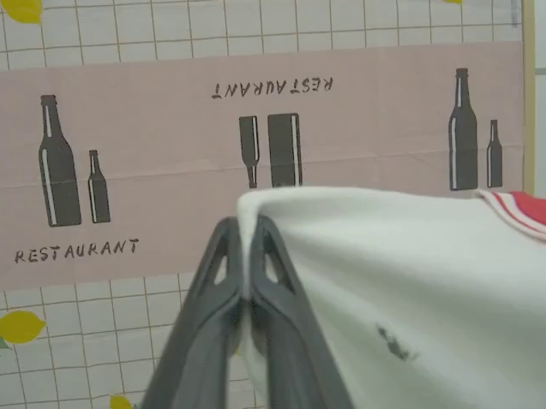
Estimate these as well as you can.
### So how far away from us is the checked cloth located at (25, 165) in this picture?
21.0 in

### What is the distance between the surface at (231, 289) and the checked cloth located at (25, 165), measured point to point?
22.2 in

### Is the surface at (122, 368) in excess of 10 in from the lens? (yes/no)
Yes

